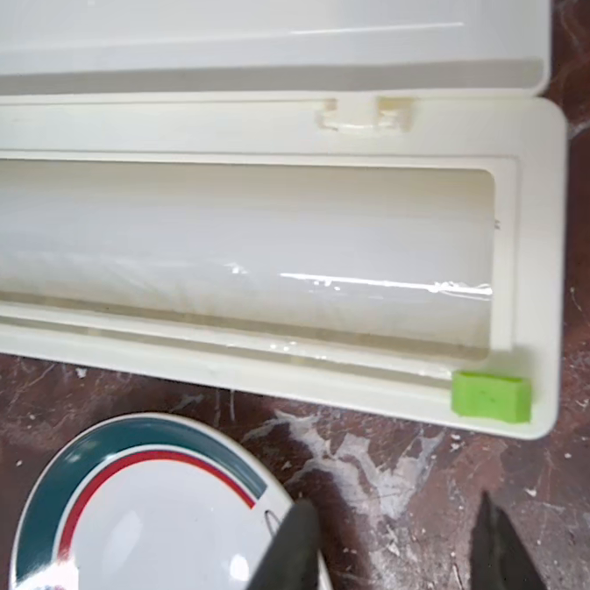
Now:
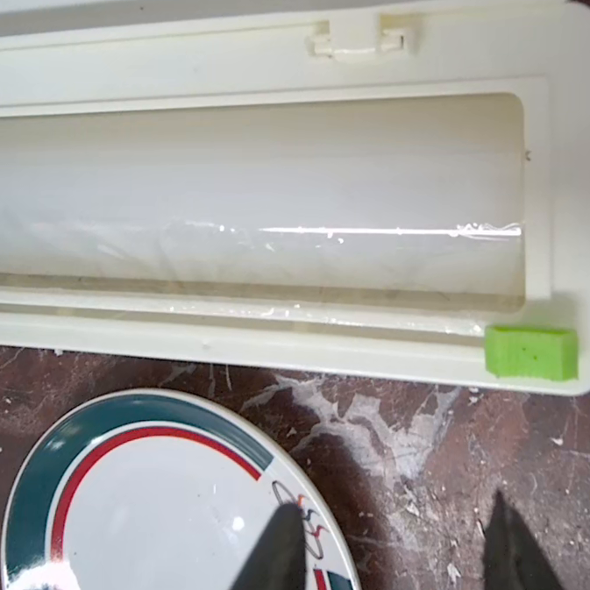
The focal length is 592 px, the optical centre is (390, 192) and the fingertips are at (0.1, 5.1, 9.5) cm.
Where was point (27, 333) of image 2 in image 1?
[57, 349]
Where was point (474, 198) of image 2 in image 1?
[450, 258]
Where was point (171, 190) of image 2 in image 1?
[194, 233]
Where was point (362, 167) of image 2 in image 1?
[357, 225]
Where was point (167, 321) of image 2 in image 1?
[180, 346]
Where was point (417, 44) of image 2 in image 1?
[409, 123]
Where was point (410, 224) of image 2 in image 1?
[396, 278]
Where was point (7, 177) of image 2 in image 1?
[56, 211]
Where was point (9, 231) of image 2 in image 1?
[53, 258]
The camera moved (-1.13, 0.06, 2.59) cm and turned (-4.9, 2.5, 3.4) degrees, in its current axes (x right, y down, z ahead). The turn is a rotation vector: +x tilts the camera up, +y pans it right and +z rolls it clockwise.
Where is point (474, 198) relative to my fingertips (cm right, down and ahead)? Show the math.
Match in image 1: (450, 258)
Lens distortion: small
Corrected for the turn = (450, 258) rotated by (4.9, -2.5, -3.4) degrees = (426, 204)
Parallax in x = 426 - 474 = -48 px
Pixels from centre = 426 - 390 = 36 px
Depth = (focal length * move right - pixels from centre * move ahead) / parallax = (592 * (-1.13) - 36 * 2.59) / (-48) = (-668.96 - 93.24) / (-48) = -762.2 / (-48) = 15.9 cm
Right of the camera = (x - centre x) * depth / focal length = (474 - 390) * 15.9 / 592 = 2.3 cm
Down from the camera = (y - centre y) * depth / focal length = (198 - 192) * 15.9 / 592 = 0.2 cm
Offset = (right, down, depth) - fingertips = (2.3, 0.2, 15.9) - (0.1, 5.1, 9.5) = (2.2, -4.9, 6.4) cm
Between the fingers? no
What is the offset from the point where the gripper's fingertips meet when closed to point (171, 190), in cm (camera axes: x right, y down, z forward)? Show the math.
Match in image 1: (194, 233)
Lens distortion: small
Corrected for the turn = (194, 233) rotated by (4.9, -2.5, -3.4) degrees = (167, 195)
Parallax in y = 195 - 190 = 5 px, too small to triangulate
Estimated depth ≈ 18.2 cm
Right of the camera = (x - centre x) * depth / focal length = (171 - 390) * 18.2 / 592 = -6.7 cm
Down from the camera = (y - centre y) * depth / focal length = (190 - 192) * 18.2 / 592 = -0.1 cm
Offset = (right, down, depth) - fingertips = (-6.7, -0.1, 18.2) - (0.1, 5.1, 9.5) = (-6.8, -5.2, 8.7) cm
Between the fingers? no
